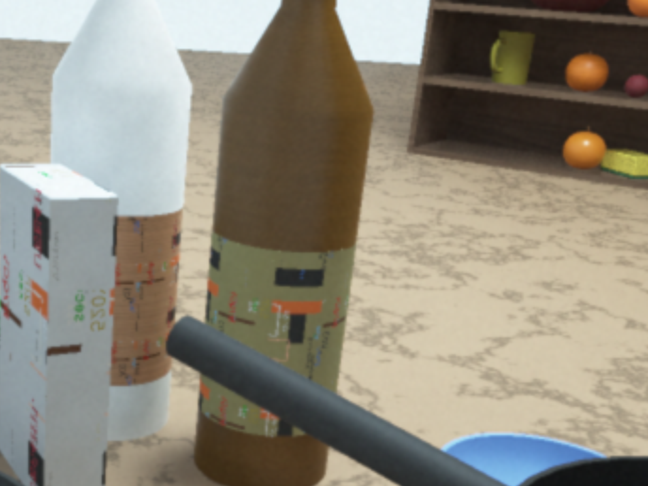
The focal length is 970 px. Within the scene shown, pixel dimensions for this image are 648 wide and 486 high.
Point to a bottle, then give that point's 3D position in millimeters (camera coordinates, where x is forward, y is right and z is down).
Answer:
(136,159), at (593, -115, -51)

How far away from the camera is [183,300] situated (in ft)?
3.130

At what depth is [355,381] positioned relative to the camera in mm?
796

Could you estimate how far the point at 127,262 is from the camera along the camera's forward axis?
60.7cm

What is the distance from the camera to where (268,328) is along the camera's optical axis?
1.854 ft

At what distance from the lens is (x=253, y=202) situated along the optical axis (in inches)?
21.73

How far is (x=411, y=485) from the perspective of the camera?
1.302ft

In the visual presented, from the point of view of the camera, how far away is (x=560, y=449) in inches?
24.45

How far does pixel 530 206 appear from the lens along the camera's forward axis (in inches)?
64.83
